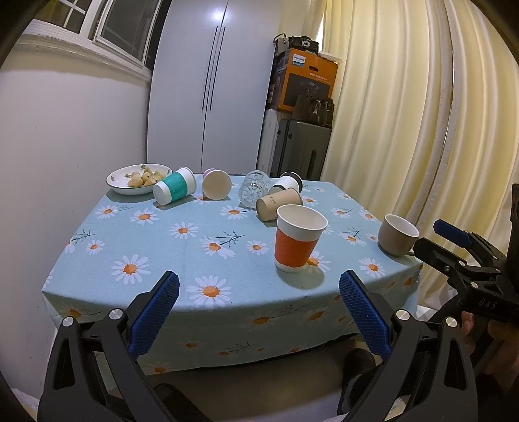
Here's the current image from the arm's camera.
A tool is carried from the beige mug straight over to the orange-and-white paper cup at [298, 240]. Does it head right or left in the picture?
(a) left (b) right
a
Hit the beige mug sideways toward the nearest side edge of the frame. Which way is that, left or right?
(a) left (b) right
b
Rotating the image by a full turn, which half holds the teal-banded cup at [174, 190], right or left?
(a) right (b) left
b
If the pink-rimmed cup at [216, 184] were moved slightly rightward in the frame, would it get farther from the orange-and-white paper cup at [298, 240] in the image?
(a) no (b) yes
a
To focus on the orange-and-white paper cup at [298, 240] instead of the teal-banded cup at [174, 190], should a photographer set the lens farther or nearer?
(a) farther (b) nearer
b
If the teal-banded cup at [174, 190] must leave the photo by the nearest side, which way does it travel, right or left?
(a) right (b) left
b
